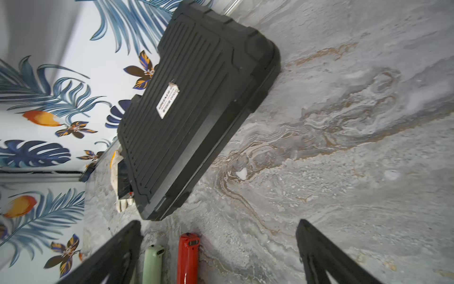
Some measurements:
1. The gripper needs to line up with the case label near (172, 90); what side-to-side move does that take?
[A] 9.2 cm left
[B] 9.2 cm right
A
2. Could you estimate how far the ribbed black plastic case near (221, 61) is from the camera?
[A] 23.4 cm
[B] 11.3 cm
A
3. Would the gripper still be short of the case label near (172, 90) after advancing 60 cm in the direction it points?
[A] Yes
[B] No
B
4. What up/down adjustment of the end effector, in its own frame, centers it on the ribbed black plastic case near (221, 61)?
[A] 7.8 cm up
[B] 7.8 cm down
A
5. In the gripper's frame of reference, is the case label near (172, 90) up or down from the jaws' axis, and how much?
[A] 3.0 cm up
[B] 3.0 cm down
A
